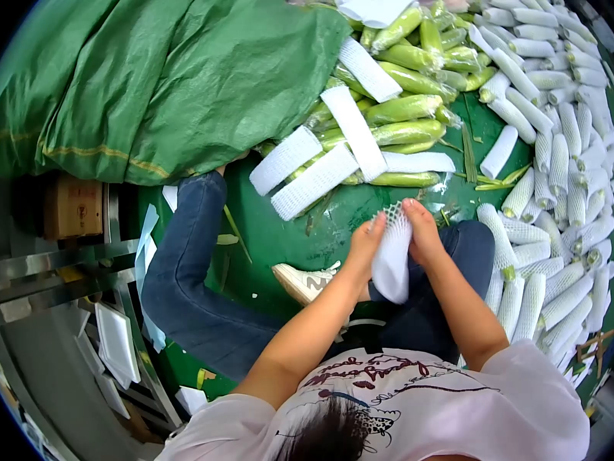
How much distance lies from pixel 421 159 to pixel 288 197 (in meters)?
0.356

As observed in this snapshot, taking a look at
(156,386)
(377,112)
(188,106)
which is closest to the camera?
(188,106)

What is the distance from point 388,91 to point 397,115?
7.1 cm

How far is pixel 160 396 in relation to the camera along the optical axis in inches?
26.63

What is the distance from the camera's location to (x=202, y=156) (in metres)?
0.468

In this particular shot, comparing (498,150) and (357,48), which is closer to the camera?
(357,48)

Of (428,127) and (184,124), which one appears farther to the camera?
(428,127)

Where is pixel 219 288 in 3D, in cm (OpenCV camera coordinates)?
(-28.7, 18.9, 71.9)

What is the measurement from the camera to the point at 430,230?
38.0 centimetres

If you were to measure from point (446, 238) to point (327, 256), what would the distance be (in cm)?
32.5

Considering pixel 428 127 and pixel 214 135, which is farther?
pixel 428 127

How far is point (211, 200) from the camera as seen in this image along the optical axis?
0.521 meters

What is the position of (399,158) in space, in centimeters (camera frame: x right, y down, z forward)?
(22.8, -17.8, 53.2)

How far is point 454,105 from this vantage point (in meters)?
0.566

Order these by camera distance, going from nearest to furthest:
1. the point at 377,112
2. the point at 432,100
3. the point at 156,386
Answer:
1. the point at 432,100
2. the point at 377,112
3. the point at 156,386

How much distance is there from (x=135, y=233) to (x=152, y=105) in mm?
593

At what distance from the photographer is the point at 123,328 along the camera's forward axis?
1.962 ft

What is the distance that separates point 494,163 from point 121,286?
4.294 ft

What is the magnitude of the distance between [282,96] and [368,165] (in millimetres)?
246

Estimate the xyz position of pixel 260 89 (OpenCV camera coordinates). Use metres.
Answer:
(-0.102, -0.293, 0.424)

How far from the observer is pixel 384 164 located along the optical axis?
19.88 inches

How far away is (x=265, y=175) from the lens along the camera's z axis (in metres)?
0.559

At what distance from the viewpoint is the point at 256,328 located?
421 mm
